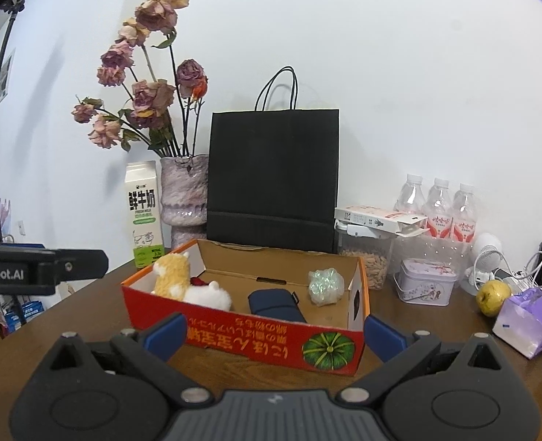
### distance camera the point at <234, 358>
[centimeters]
30.5 cm

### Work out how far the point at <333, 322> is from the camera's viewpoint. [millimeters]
386 mm

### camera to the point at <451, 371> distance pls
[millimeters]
53 mm

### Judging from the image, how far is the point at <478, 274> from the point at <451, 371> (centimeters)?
56.8 cm

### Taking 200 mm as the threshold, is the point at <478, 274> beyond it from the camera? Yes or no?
yes

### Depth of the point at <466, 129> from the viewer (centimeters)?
45.3 cm

